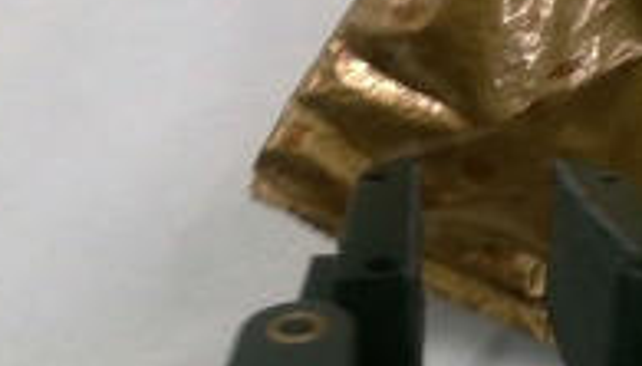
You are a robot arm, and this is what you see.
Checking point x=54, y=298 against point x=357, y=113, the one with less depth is point x=357, y=113.
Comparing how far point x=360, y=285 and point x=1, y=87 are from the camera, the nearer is point x=360, y=285.
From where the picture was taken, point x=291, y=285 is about 15.0cm away.
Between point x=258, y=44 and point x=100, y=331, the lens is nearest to point x=100, y=331.
